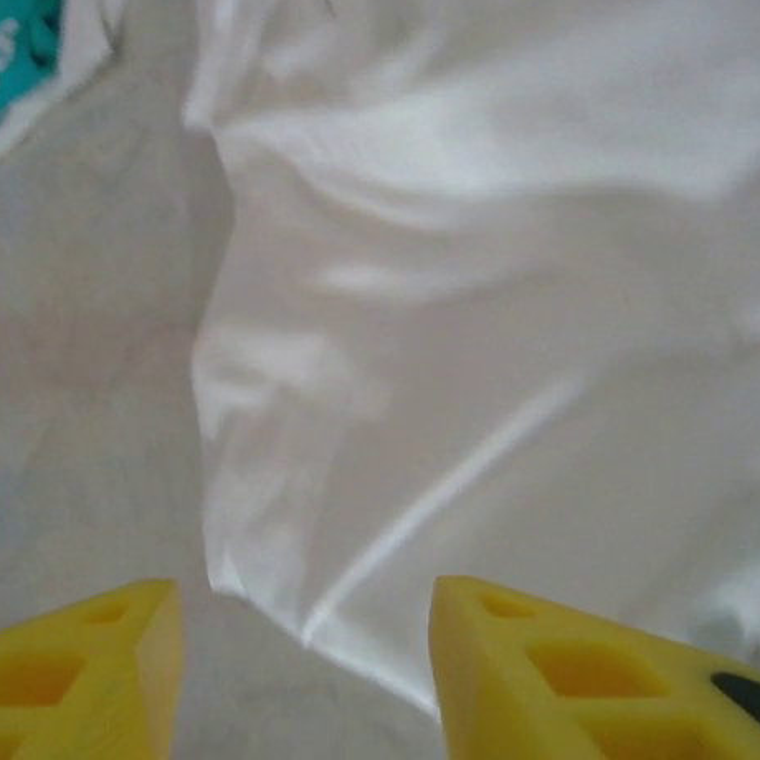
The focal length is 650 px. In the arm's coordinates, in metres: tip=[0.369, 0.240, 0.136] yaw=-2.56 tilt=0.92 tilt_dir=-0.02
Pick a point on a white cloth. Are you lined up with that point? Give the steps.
White cloth: at (90, 12)
Where the gripper would land if it went straight down: (610, 504)
Gap right in the image ≈ -0.292 m
Gap up in the image ≈ 0.248 m
Image right, in the arm's axes = (cos(yaw), sin(yaw)) = (cos(-2.56), sin(-2.56)) = (-0.836, -0.549)
Image up, in the arm's axes = (-sin(yaw), cos(yaw)) = (0.549, -0.836)
Move = gap right × image right + gap up × image up = -0.292 × (-0.836, -0.549) + 0.248 × (0.549, -0.836) = (0.380, -0.047) m
Target = tip + move = (0.369, 0.240) + (0.380, -0.047) = (0.749, 0.193) m
Length of the move = √(0.380² + (-0.047)²) = 0.383 m
Lined up (within 0.02 m)? 0.383 ≥ 0.02, so no
